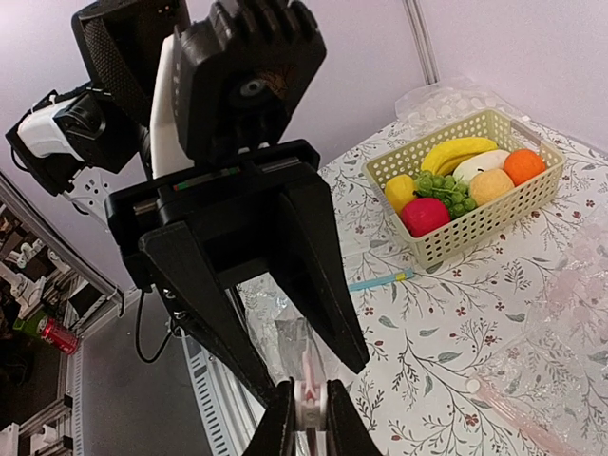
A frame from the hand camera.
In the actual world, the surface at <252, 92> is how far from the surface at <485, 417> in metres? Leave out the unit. 0.39
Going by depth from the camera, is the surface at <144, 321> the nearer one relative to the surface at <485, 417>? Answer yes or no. No.
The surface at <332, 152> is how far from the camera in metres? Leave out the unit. 0.81
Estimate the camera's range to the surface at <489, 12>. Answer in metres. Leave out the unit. 0.50
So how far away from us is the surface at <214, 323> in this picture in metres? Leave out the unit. 0.10
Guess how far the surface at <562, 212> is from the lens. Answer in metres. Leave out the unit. 0.40
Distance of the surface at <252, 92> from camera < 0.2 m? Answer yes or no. Yes.
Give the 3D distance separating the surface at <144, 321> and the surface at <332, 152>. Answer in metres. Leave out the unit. 0.61
